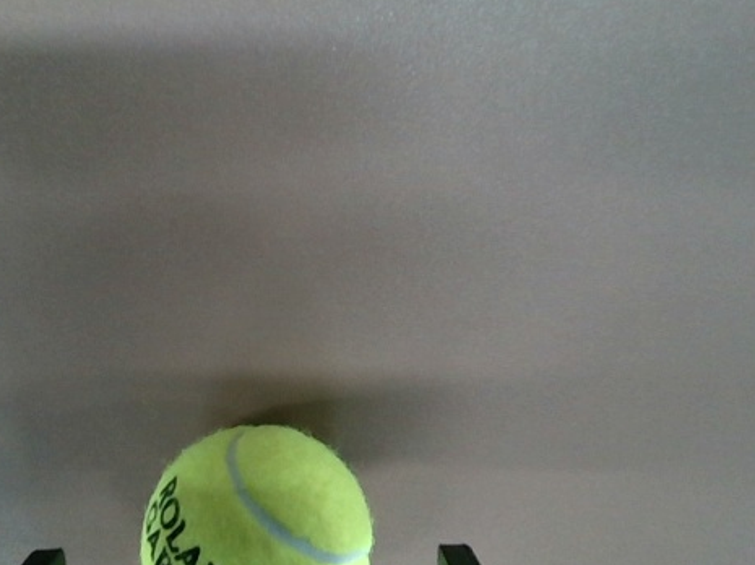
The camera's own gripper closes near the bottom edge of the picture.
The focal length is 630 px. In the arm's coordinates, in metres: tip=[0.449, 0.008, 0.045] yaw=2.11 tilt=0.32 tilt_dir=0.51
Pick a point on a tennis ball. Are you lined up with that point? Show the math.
Tennis ball: at (255, 525)
Going straight down, the gripper lands at: (253, 557)
Gap right in the picture ≈ 0.001 m
Gap up in the picture ≈ 0.011 m
Picture right, in the arm's axes = (cos(yaw), sin(yaw)) = (cos(2.11), sin(2.11)) = (-0.513, 0.858)
Picture up, in the arm's axes = (-sin(yaw), cos(yaw)) = (-0.858, -0.513)
Move = gap right × picture right + gap up × picture up = 0.001 × (-0.513, 0.858) + 0.011 × (-0.858, -0.513) = (-0.010, -0.005) m
Goal = tip + move = (0.449, 0.008) + (-0.010, -0.005) = (0.439, 0.003) m
Distance to move = √((-0.010)² + (-0.005)²) = 0.011 m
Lined up (within 0.02 m)? 0.011 < 0.02, so yes
